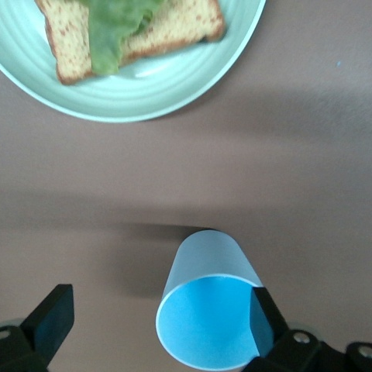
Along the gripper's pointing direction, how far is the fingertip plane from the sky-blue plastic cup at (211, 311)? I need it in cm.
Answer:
Approximately 8 cm.
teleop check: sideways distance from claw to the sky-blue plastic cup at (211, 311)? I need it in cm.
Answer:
Right: 4 cm.
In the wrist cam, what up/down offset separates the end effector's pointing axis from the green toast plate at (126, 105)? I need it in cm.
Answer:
Up: 12 cm.
